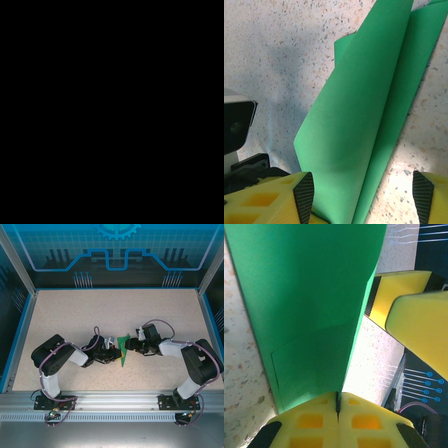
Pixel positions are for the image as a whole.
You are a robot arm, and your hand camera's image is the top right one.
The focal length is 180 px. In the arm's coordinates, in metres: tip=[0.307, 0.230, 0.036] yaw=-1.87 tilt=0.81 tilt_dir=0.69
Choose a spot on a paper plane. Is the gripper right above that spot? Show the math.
Paper plane: pixel (369, 115)
Spot straight below the gripper: (393, 166)
Gap right in the picture ≈ -0.003 m
Gap up in the picture ≈ 0.033 m
Picture right, in the arm's axes = (cos(yaw), sin(yaw)) = (cos(-1.87), sin(-1.87)) = (-0.295, -0.956)
Picture up, in the arm's axes = (-sin(yaw), cos(yaw)) = (0.956, -0.295)
Move = gap right · picture right + gap up · picture up = -0.003 · (-0.295, -0.956) + 0.033 · (0.956, -0.295) = (0.032, -0.007) m
New position = tip + move = (0.307, 0.230) + (0.032, -0.007) = (0.339, 0.223) m
Distance to move = √(0.032² + (-0.007)²) = 0.033 m
Lined up (within 0.02 m)? 0.033 ≥ 0.02, so no
